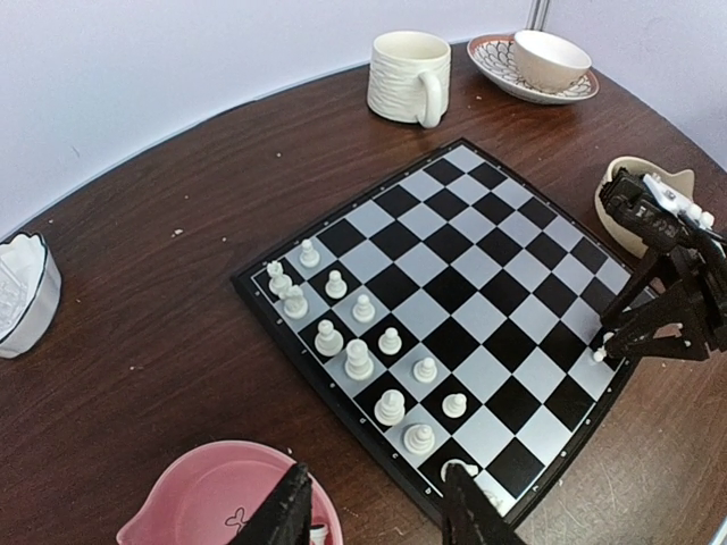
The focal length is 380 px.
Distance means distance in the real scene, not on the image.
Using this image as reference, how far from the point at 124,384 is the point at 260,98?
0.399 meters

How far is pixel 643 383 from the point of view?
0.862ft

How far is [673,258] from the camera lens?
0.653 ft

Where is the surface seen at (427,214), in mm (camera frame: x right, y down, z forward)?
(47, -61, 331)

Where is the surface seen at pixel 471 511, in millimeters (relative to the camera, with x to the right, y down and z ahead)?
(20, 47, 68)

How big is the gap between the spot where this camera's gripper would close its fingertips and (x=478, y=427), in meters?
0.165

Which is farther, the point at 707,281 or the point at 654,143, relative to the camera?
the point at 654,143

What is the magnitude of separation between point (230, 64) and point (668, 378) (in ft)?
2.008

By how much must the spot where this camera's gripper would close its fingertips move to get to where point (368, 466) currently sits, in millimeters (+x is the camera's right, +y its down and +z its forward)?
(-5, 70, 145)

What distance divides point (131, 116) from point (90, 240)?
0.177 metres

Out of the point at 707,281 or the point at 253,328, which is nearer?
the point at 707,281

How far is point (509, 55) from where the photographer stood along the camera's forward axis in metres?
0.522

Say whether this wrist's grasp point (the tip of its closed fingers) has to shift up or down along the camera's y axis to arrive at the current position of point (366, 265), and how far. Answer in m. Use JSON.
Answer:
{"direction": "up", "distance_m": 0.068}

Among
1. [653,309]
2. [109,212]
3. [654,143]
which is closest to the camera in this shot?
[653,309]

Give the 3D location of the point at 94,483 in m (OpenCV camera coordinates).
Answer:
(-0.220, 0.157, 0.218)

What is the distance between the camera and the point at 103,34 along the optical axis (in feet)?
0.975

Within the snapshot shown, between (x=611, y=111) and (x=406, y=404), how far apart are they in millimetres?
549

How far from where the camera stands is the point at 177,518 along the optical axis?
0.203 metres

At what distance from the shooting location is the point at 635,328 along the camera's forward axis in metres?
0.218

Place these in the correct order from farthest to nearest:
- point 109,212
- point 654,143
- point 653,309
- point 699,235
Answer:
point 654,143, point 109,212, point 653,309, point 699,235

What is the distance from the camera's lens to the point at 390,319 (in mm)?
278

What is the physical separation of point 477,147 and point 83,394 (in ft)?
1.494

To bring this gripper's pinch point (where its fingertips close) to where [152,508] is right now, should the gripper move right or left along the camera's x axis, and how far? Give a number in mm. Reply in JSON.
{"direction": "left", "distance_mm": 139}

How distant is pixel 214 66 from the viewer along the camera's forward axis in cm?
41.7

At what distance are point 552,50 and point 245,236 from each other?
1.674ft

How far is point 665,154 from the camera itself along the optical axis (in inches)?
16.93

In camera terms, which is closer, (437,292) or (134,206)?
(437,292)
